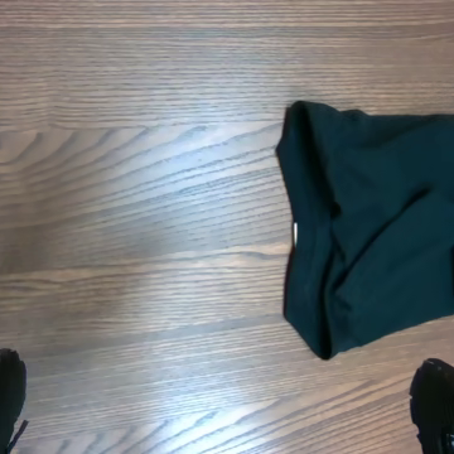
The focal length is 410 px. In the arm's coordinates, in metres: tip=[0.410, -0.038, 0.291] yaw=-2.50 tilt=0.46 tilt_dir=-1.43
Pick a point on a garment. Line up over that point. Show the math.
Garment: at (421, 215)
Where the gripper would land: (145, 246)
Gap right in the picture: about 0.295 m
Gap up in the picture: about 0.032 m
Picture right, in the arm's axes = (cos(yaw), sin(yaw)) = (cos(-2.50), sin(-2.50)) = (-0.801, -0.598)
Picture up, in the arm's axes = (-sin(yaw), cos(yaw)) = (0.598, -0.801)
Move = gap right * picture right + gap up * picture up = 0.295 * (-0.801, -0.598) + 0.032 * (0.598, -0.801) = (-0.217, -0.202) m
Target = tip + move = (0.410, -0.038) + (-0.217, -0.202) = (0.193, -0.240) m
Distance to move = sqrt((-0.217)^2 + (-0.202)^2) = 0.296 m
Already lined up (within 0.02 m)? 0.296 >= 0.02, so no
